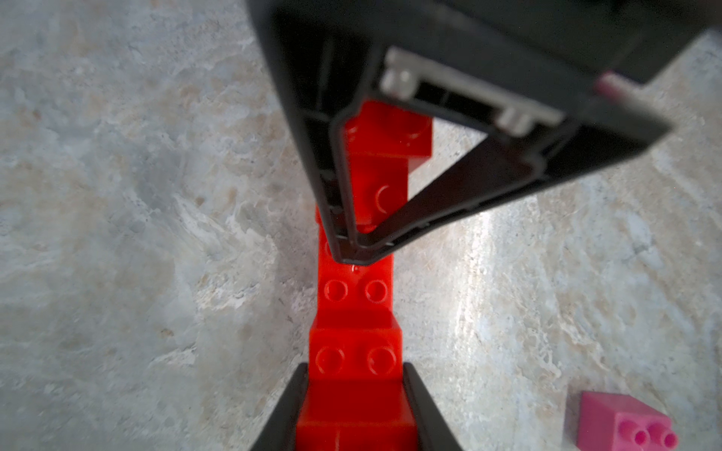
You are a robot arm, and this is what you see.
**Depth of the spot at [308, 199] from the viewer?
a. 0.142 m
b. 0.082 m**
a

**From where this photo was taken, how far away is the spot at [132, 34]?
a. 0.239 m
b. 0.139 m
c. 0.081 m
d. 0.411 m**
b

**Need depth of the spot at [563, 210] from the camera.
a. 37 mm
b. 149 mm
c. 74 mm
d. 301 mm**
b

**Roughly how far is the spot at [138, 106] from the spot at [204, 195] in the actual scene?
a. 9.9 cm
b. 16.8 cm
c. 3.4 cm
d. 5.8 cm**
d

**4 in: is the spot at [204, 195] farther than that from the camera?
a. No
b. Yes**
b

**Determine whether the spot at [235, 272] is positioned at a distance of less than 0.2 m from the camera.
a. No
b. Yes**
b

